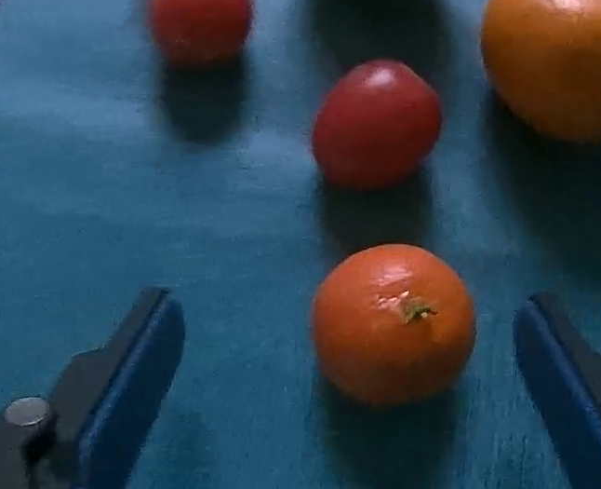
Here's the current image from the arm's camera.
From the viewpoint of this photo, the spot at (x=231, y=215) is 15 centimeters away.
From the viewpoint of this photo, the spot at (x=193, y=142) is 16 centimeters away.
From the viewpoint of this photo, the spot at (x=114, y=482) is 8 centimeters away.
